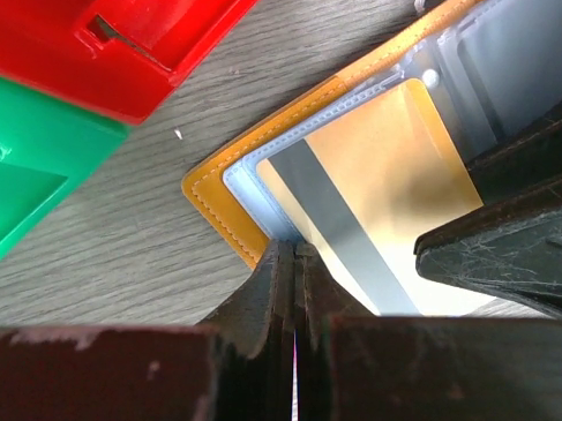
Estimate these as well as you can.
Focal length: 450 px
Measure the sideways offset of the small green plastic bin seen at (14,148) from the jaws. Roughly is fine. left by 5cm
What's the spacing between the jaw tips and the card holder seen at (485,96)? Roughly is fine. approx. 8cm
